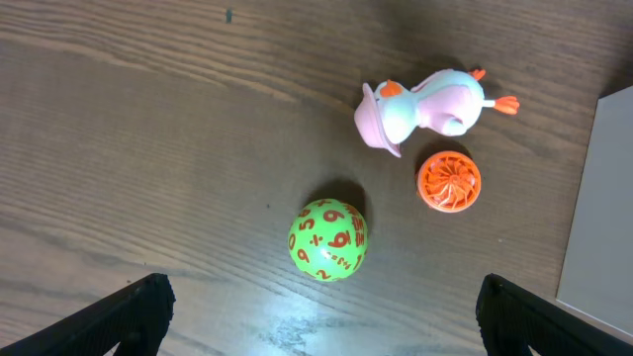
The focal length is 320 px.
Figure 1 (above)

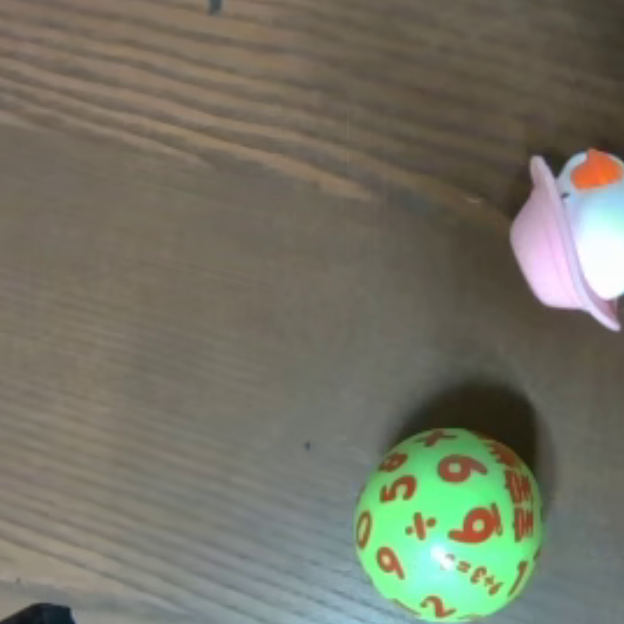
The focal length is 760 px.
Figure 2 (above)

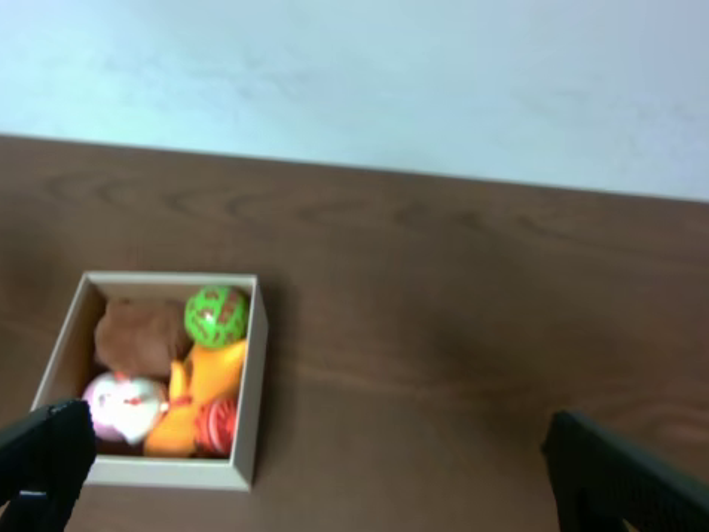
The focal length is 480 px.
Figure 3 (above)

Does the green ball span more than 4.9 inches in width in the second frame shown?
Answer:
no
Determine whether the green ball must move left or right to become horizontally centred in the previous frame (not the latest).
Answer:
left
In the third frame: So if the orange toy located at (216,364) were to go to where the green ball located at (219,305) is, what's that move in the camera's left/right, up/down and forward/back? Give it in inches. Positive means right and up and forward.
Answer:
0.2, 2.3, -0.3
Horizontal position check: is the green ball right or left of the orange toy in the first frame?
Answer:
left
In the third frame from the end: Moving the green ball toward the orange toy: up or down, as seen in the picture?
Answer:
up
